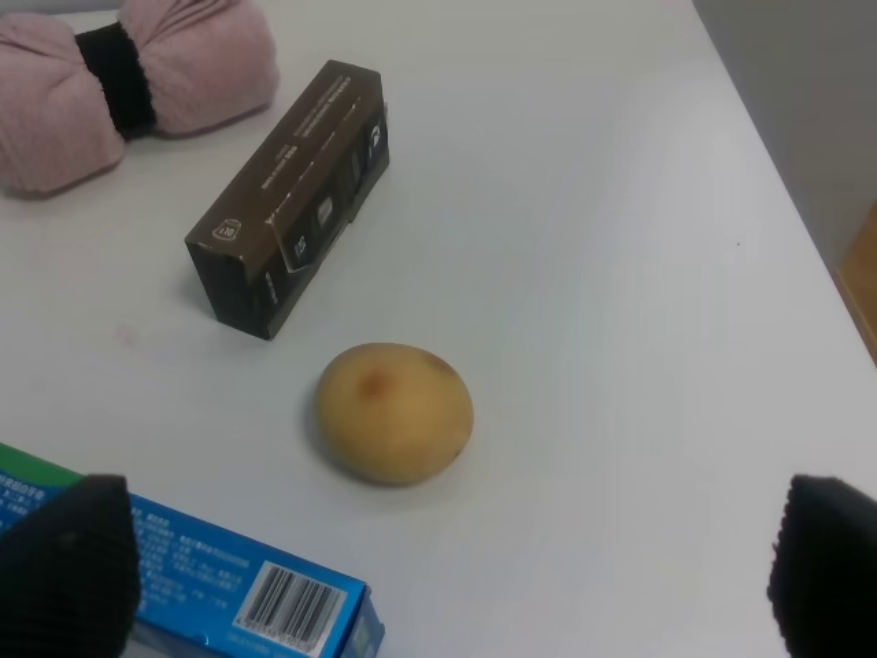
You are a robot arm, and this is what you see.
* **the potato L-R distance from jaws:** 0.02 m left.
* **fingertip approach offset of the potato:** 0.22 m.
